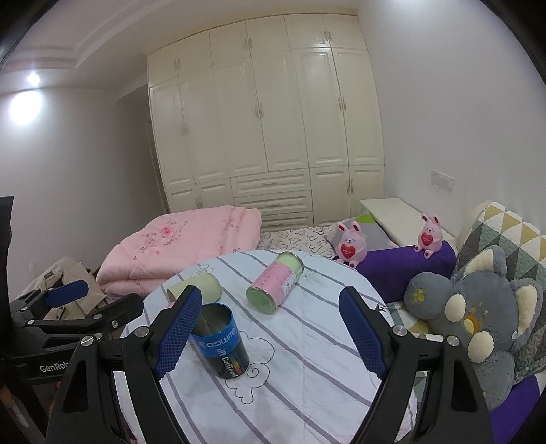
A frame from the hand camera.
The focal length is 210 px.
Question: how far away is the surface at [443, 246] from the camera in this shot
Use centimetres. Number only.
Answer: 65.7

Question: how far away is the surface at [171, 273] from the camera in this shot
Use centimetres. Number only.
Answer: 94.2

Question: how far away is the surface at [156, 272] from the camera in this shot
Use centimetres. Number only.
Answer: 94.1

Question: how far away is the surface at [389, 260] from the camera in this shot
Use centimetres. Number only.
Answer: 69.3

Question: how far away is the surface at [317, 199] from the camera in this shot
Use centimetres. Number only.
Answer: 206.3

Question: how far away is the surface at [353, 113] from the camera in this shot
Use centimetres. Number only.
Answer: 166.3

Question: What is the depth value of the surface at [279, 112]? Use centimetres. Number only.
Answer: 174.5

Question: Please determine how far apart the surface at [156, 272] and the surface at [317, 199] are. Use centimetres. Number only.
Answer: 163.3

